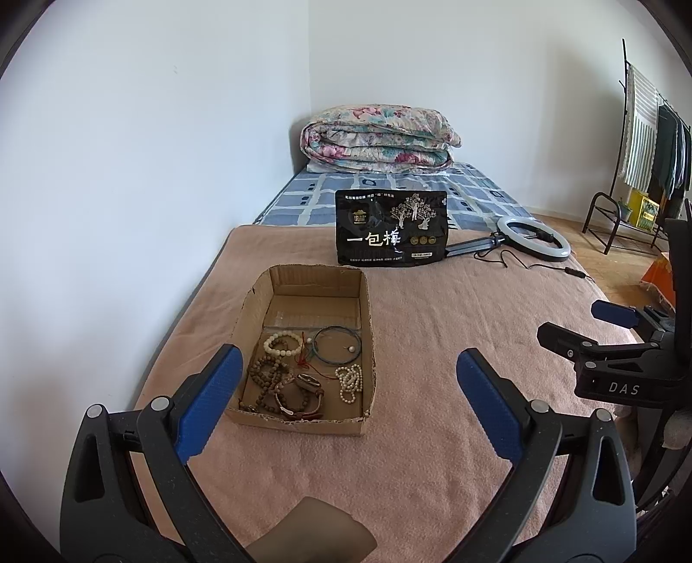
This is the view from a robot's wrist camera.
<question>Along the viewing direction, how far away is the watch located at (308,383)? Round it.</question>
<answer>The distance between the lens and the watch located at (308,383) is 30 centimeters.</answer>
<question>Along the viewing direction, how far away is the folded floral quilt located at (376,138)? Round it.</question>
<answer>The distance between the lens and the folded floral quilt located at (376,138) is 110 centimeters.</answer>
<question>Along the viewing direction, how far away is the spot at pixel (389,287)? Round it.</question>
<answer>The distance between the lens and the spot at pixel (389,287) is 49 centimeters.</answer>
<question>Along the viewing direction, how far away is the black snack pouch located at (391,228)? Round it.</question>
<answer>The distance between the lens and the black snack pouch located at (391,228) is 53 centimeters.</answer>
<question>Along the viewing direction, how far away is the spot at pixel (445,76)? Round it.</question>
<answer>The distance between the lens and the spot at pixel (445,76) is 124 centimeters.</answer>
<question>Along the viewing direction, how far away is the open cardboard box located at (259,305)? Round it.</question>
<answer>The distance between the lens and the open cardboard box located at (259,305) is 41 centimeters.</answer>
